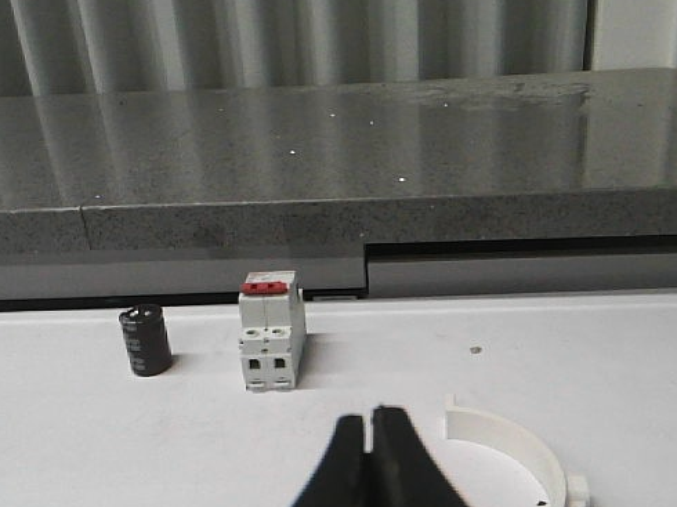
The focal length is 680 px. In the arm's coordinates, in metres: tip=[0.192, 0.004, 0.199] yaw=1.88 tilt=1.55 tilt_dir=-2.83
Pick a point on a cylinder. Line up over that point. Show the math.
Cylinder: at (141, 322)
Going straight down, the gripper lands: below the image
Gap right in the image ≈ -0.169 m
Gap up in the image ≈ 0.341 m
Image right, in the arm's axes = (cos(yaw), sin(yaw)) = (cos(1.88), sin(1.88)) = (-0.304, 0.953)
Image up, in the arm's axes = (-sin(yaw), cos(yaw)) = (-0.953, -0.304)
Move = gap right × image right + gap up × image up = -0.169 × (-0.304, 0.953) + 0.341 × (-0.953, -0.304) = (-0.274, -0.265) m
Goal = tip + move = (0.192, 0.004) + (-0.274, -0.265) = (-0.082, -0.261) m
Distance to move = √((-0.274)² + (-0.265)²) = 0.381 m
Lined up before moving (within 0.02 m)? 0.381 ≥ 0.02, so no
